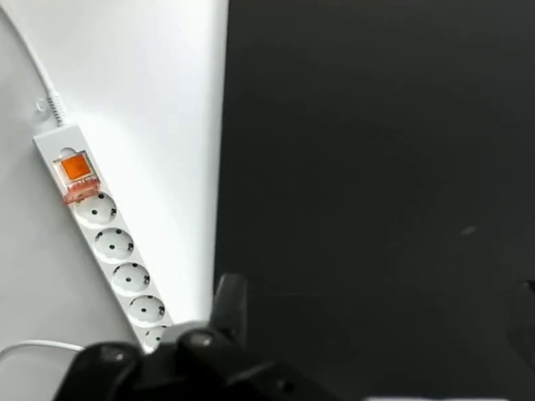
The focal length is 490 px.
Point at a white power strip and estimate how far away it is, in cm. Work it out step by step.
Pixel: (62, 145)
Edges: (89, 246), (126, 227)
Size in pixels = sqrt((126 - 89)**2 + (246 - 227)**2) = 42 px
True size ~ 4.2 cm
Depth = focal length * true size / size in pixels = 490 * 4.2 / 42 = 49.0 cm
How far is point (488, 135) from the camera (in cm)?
59.4
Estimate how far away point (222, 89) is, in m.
0.517
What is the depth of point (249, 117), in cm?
53.0
